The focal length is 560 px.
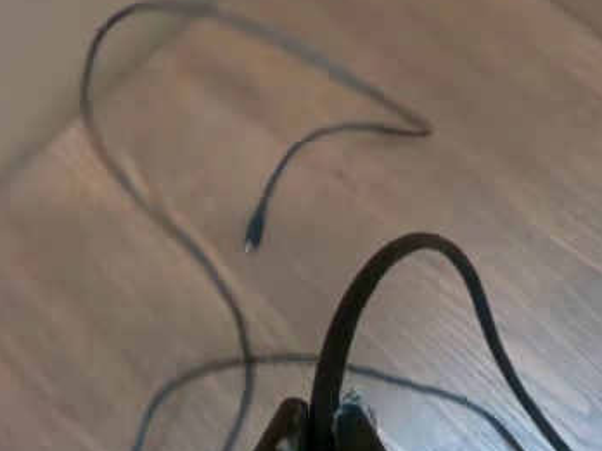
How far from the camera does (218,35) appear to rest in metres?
0.527

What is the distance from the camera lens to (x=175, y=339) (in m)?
0.451

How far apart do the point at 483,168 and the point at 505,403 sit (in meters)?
0.190

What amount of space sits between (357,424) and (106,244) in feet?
1.418

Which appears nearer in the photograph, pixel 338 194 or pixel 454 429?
pixel 454 429

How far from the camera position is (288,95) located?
0.503 meters

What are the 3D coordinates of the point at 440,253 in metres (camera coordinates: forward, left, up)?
(0.448, -0.112, -0.022)

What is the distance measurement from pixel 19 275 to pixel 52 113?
0.145 meters

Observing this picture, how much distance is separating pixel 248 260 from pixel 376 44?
228mm

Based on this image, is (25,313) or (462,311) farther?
(25,313)

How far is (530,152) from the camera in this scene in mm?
467

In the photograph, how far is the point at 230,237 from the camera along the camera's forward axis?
0.470 m

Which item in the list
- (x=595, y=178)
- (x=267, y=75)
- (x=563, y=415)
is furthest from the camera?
(x=267, y=75)

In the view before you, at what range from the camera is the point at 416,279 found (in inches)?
17.56

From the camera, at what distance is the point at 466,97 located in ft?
1.597

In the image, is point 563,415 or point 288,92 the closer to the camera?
point 563,415

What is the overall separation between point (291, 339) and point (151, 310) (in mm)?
116

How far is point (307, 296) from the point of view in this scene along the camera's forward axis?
45.0 centimetres

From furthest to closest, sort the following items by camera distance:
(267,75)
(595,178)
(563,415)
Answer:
(267,75), (595,178), (563,415)

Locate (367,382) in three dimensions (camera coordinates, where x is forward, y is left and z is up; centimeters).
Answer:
(42.7, -5.1, -12.0)

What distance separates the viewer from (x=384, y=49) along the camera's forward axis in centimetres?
50.7

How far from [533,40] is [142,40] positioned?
356 millimetres

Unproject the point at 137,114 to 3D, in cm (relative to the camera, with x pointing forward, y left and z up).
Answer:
(51.1, 14.5, 9.9)
